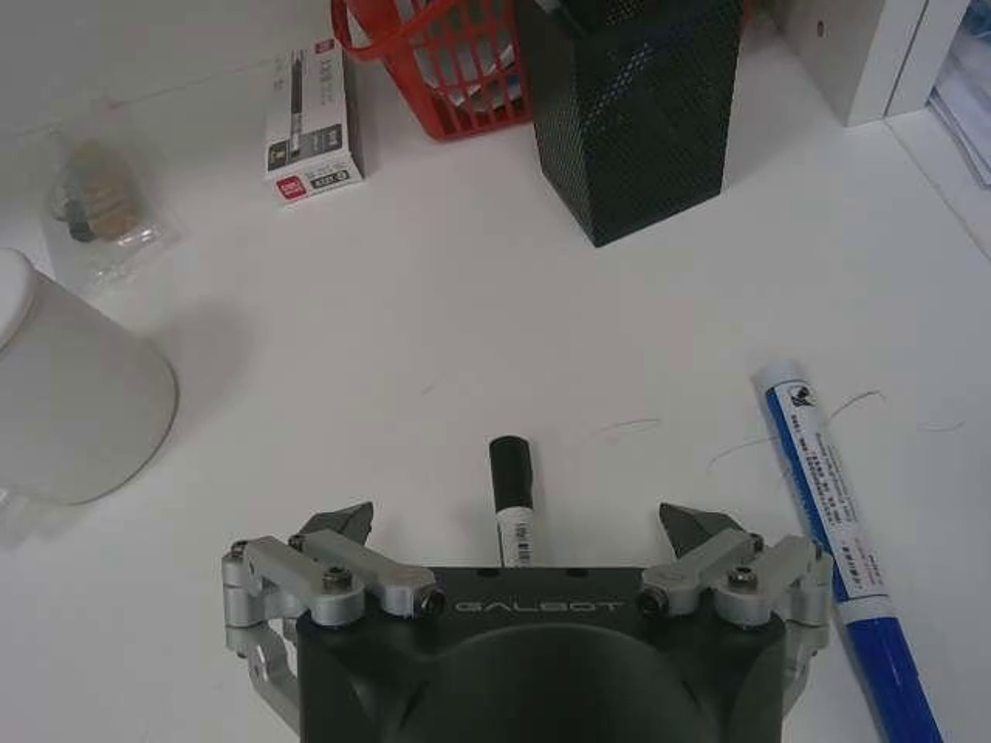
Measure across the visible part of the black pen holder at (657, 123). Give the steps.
Physical span ≈ 9.0 cm
Edges: (534, 123), (726, 123)
Apparent span = 726 − 534 = 192 px
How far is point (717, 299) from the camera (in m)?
0.278
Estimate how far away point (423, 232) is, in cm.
34.5
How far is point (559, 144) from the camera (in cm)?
28.9
